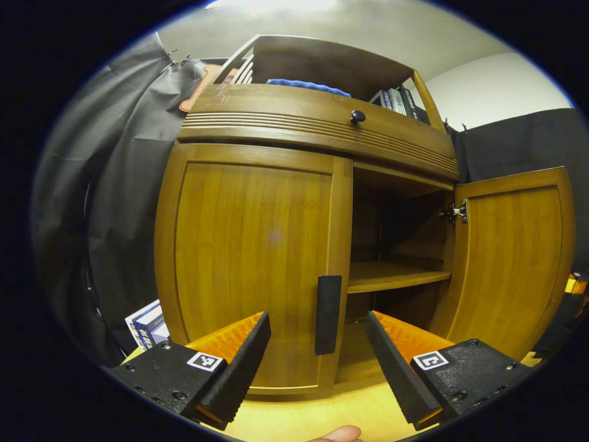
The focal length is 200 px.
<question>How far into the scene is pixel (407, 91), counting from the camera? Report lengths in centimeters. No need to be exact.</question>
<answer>43</answer>
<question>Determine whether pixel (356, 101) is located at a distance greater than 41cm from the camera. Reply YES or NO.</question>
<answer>NO</answer>
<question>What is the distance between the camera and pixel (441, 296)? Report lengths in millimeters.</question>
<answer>322</answer>
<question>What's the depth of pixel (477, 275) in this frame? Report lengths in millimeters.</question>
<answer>238</answer>
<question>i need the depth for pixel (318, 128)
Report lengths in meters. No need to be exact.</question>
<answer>0.26</answer>
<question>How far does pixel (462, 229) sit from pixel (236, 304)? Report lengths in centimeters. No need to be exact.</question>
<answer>43</answer>
